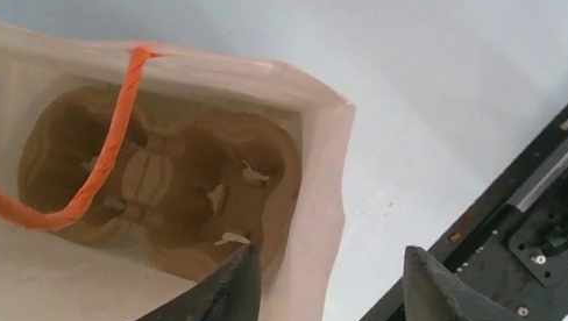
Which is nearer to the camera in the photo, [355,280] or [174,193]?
[174,193]

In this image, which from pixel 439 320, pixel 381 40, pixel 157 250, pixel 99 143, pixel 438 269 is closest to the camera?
pixel 439 320

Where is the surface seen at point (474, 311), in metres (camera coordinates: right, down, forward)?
(0.036, 0.028, 0.089)

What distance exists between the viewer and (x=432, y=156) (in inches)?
17.08

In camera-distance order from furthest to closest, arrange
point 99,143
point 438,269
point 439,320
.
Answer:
point 99,143 → point 438,269 → point 439,320

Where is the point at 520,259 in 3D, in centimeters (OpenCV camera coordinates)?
(22.0, 9.2, 43.7)

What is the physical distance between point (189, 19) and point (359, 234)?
0.23 meters

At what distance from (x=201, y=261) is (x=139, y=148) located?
10.0 cm

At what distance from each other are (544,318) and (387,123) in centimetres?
24.3

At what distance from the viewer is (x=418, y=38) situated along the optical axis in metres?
0.42

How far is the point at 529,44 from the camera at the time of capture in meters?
0.43

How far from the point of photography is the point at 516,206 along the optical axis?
439 mm

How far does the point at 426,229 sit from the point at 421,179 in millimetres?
46

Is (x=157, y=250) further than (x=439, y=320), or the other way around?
(x=157, y=250)

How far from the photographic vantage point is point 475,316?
0.09m

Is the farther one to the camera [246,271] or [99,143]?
[99,143]

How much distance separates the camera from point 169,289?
11.82 inches

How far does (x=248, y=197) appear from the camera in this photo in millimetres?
347

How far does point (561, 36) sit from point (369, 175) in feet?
0.71

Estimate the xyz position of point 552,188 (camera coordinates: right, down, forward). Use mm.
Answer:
(247, 26, 434)

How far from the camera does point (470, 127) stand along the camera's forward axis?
0.43 meters

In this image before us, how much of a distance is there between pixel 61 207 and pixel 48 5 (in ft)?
0.50

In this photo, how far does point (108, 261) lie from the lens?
13.05 inches
